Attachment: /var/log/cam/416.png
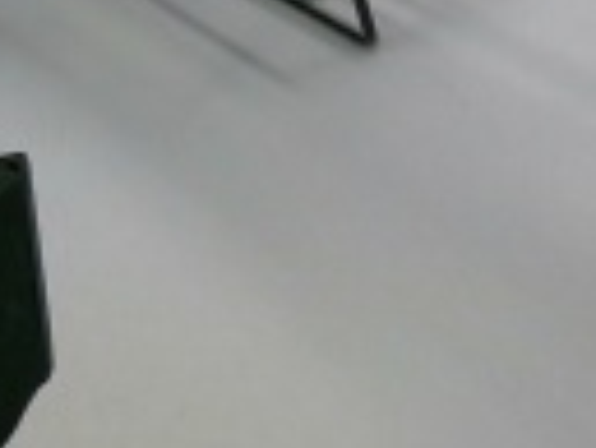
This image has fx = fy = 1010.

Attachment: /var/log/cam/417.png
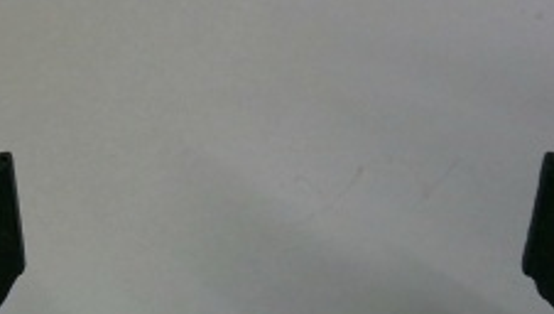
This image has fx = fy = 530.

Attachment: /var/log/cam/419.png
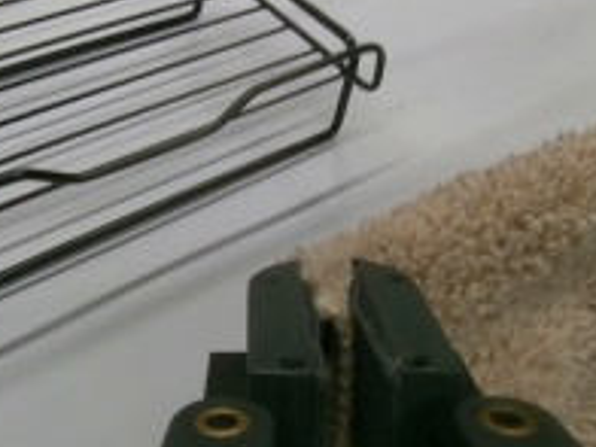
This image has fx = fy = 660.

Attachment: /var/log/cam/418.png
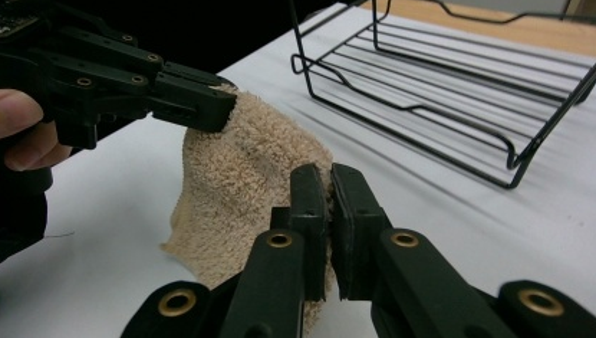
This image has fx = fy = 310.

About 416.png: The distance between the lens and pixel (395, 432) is 23.8 cm.
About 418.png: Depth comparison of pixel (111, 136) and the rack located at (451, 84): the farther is pixel (111, 136).
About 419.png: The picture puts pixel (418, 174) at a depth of 27.6 cm.
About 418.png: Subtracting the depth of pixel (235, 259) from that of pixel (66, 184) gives 13.3 cm.
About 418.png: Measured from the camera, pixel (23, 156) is 15.8 cm away.
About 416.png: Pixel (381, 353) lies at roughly 25.1 cm from the camera.
